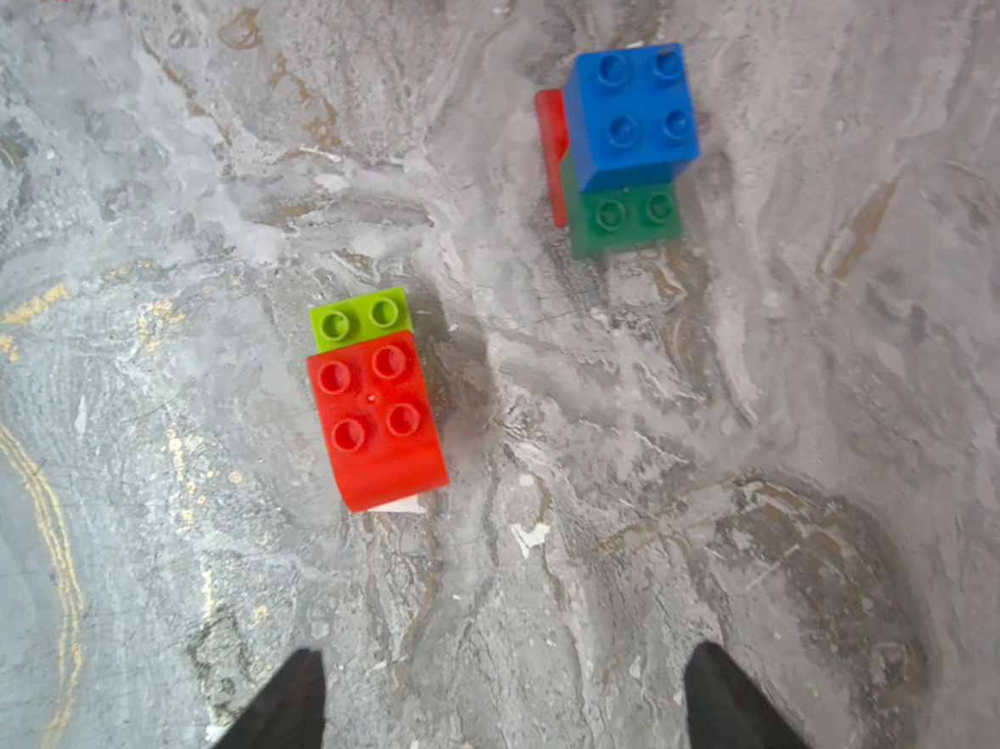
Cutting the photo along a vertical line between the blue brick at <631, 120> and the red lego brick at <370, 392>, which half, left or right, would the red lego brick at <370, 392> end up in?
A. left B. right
A
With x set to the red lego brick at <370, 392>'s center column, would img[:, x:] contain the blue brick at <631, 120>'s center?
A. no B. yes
B
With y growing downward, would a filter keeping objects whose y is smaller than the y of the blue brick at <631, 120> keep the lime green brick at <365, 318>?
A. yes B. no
B
